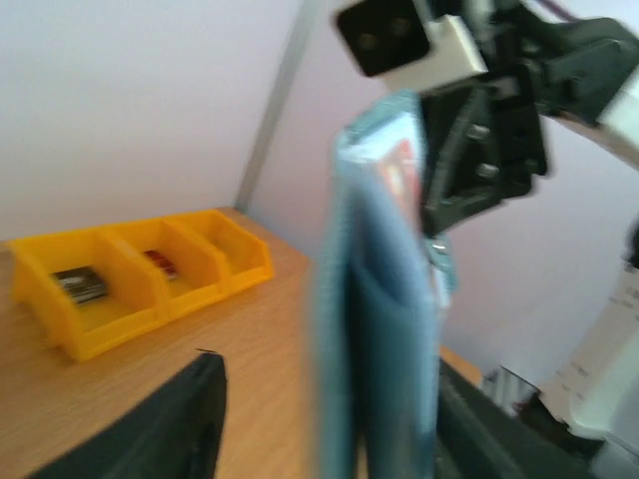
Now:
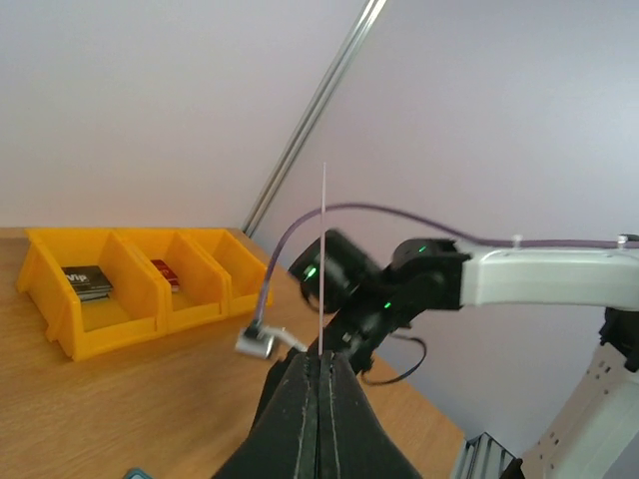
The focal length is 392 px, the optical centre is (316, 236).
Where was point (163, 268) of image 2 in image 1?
[157, 258]
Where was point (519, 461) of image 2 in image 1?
[537, 392]
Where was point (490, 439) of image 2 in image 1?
[507, 372]
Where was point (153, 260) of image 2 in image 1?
[145, 252]
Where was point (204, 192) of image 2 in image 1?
[187, 174]
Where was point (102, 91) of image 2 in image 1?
[56, 86]
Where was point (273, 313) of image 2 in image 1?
[276, 285]
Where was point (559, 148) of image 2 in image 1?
hidden
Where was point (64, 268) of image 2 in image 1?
[56, 274]
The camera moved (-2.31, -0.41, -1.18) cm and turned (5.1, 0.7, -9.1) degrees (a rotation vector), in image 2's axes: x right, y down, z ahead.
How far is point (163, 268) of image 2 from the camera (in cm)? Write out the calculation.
Match in image 1: (157, 258)
Lens distortion: small
With the camera's turn undone = (157, 258) rotated by (-5.1, -0.7, 9.1) degrees = (146, 267)
Disparity in x = 146 - 163 = -17 px
Pixels from centre = 146 - 316 = -170 px
Depth = (focal length · move right - pixels from centre · move ahead) / disparity = (392 · (-2.31) - (-170) · (-1.18)) / (-17) = (-905.52 - 200.6) / (-17) = -1106.12 / (-17) = 65.1 cm
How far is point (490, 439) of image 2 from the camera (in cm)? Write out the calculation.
Match in image 1: (507, 372)
Lens distortion: small
With the camera's turn undone = (507, 372) rotated by (-5.1, -0.7, 9.1) degrees = (481, 441)
Disparity in x = 481 - 490 = -9 px, too small to triangulate
Depth by eye ≈ 78.2 cm
